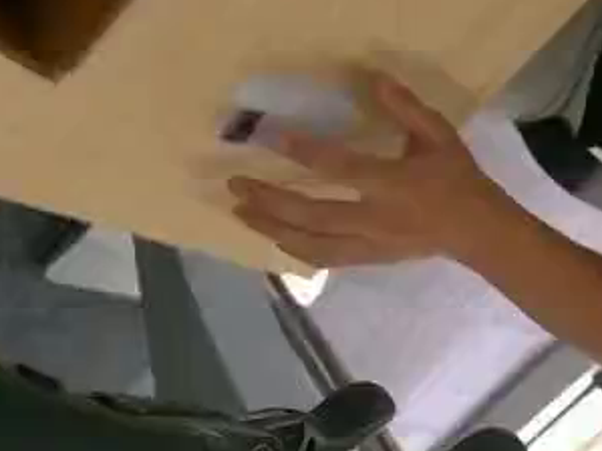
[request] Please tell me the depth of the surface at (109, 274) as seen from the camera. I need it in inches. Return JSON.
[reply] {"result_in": 69.4}
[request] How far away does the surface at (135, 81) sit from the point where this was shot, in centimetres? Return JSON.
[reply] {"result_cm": 48.7}
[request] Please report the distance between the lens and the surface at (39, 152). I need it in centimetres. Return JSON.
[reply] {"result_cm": 49.4}
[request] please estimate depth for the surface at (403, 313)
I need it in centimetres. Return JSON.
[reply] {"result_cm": 276.0}
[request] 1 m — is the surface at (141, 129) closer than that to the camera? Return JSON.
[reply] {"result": true}
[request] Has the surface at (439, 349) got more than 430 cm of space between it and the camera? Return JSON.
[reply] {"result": false}
